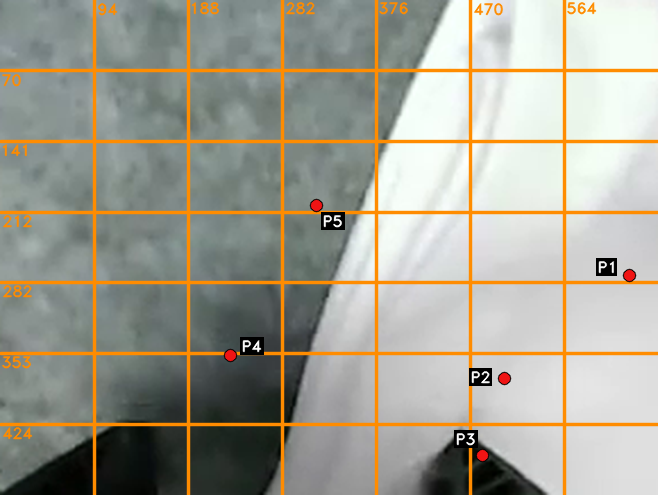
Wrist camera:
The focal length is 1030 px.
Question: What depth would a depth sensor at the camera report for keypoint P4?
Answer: around 4.5 inches

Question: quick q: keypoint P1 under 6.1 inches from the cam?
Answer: yes

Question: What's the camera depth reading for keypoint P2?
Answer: around 4.6 inches

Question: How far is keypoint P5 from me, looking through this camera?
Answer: around 4.4 inches

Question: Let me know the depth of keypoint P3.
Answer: around 4.6 inches

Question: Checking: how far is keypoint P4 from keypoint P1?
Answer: around 1.7 inches

